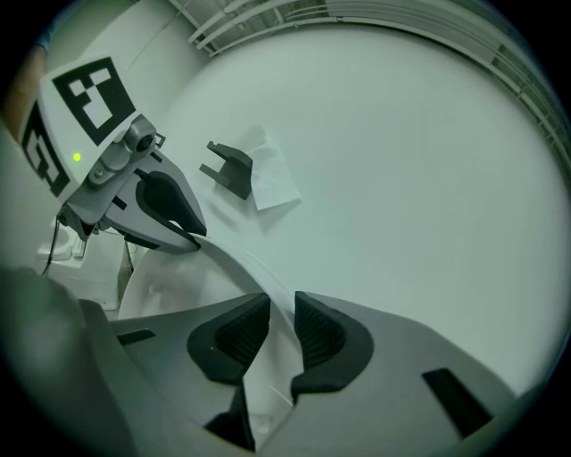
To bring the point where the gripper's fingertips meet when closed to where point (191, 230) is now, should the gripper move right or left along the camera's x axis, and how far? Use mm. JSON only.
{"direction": "left", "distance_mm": 109}

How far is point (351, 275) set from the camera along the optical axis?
24.7cm

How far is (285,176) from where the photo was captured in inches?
12.66

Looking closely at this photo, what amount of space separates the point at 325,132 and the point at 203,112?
76.7cm

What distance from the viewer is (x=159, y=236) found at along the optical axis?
0.314 feet

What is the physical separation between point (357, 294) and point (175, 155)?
1.033 metres

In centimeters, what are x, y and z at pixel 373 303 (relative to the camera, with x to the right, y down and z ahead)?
(18.1, 15.5, 22.2)

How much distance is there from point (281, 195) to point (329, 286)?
0.742 ft

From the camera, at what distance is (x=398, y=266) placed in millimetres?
215

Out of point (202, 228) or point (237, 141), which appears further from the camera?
point (237, 141)

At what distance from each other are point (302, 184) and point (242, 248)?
0.225 meters

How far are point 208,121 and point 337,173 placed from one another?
2.295ft

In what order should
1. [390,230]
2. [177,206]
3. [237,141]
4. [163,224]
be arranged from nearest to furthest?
[163,224], [177,206], [390,230], [237,141]

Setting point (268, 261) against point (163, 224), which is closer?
point (163, 224)

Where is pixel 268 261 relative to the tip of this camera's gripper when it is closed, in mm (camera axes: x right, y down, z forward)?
(-28, 30, 210)

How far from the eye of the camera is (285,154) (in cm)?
33.8

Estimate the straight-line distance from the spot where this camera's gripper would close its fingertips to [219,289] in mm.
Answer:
85

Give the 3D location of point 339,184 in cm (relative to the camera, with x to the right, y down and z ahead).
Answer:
(12.3, -9.4, 28.0)

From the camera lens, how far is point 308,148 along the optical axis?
12.51 inches

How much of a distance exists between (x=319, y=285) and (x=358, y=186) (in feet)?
0.740

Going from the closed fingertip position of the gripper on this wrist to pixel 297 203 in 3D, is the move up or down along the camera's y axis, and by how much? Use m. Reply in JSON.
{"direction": "up", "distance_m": 0.107}

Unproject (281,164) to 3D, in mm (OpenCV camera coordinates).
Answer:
(-6, -160, 331)

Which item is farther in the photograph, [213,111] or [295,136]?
[213,111]

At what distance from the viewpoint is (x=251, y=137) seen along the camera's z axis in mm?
314

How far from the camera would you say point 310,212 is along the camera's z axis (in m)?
0.295

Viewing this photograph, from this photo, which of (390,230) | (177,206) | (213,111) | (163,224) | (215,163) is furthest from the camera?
(213,111)

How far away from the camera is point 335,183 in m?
0.284
